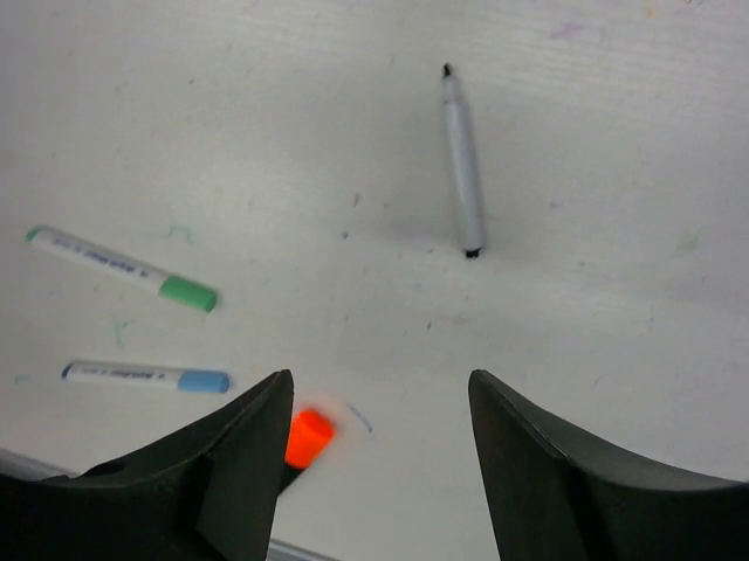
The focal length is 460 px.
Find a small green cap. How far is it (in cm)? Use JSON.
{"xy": [178, 289], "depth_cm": 26.8}
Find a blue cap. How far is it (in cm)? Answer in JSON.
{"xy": [193, 380], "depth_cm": 29.2}
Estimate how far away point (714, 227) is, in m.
0.203
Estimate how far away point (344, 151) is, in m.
0.226
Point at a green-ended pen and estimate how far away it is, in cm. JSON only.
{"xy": [157, 281], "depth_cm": 26.9}
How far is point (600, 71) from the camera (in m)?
0.191
